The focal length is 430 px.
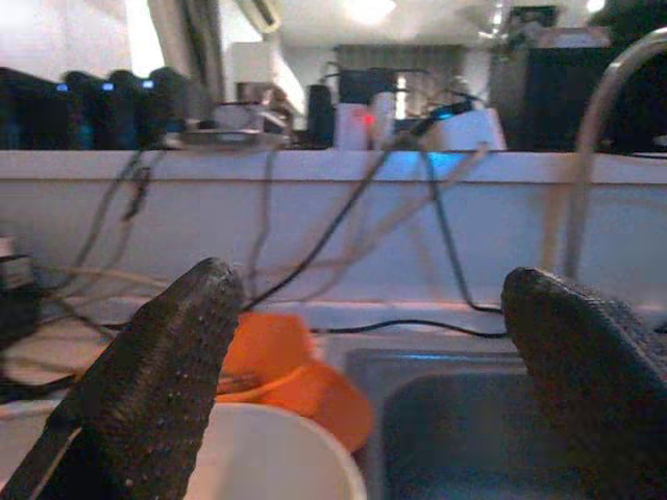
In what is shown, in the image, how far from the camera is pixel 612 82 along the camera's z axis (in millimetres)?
413

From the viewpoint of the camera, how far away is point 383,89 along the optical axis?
539mm

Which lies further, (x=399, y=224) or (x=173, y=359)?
(x=399, y=224)

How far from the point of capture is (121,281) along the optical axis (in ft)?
1.844

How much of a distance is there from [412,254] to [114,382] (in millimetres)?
497

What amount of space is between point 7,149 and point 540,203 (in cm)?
70.1

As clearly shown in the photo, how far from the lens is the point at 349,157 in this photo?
502 mm

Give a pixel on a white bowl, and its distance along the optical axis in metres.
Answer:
[261, 457], 0.257 metres

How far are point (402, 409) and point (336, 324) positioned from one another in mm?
149

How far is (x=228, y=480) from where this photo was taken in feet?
0.839

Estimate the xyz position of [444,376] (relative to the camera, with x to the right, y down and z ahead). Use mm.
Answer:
(122, 136, 473)

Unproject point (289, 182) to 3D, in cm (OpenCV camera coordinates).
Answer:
(-5.9, -9.0, 52.8)

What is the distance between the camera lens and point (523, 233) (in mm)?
525

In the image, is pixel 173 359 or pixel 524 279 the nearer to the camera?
pixel 173 359

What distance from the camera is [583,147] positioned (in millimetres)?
450

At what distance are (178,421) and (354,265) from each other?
1.585ft

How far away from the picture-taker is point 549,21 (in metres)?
0.676

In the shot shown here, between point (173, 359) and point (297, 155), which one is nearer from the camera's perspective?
point (173, 359)
